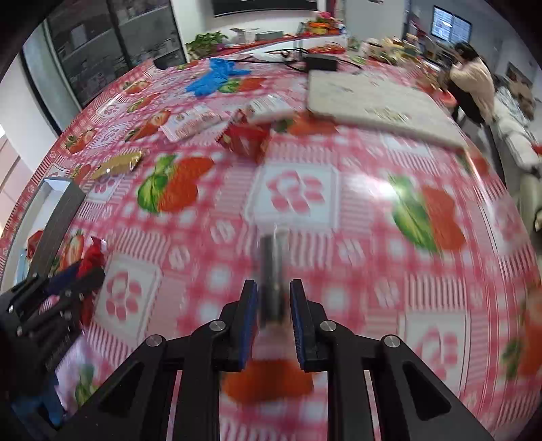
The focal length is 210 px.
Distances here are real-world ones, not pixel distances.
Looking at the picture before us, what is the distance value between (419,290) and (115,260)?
0.860 ft

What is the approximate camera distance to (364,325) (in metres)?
0.12

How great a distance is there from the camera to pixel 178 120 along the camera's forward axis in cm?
22.7

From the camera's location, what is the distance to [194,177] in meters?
0.19

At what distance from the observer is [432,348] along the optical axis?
0.331ft

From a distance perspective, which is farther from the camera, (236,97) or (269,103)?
(236,97)

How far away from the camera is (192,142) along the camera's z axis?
225 millimetres

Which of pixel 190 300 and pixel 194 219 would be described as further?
pixel 194 219

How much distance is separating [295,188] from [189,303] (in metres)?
0.12

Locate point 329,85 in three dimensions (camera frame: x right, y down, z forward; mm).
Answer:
(88, -228, 260)

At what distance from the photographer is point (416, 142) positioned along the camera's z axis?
0.20 metres

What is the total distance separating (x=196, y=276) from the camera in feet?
0.47

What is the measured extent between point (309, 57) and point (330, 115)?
209 millimetres

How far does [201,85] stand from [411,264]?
0.43 meters

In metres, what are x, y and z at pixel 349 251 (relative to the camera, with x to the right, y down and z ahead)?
(0.055, 0.014, 0.145)

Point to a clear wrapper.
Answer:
(273, 268)

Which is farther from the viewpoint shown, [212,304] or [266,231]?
[266,231]

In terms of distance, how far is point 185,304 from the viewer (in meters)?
0.13
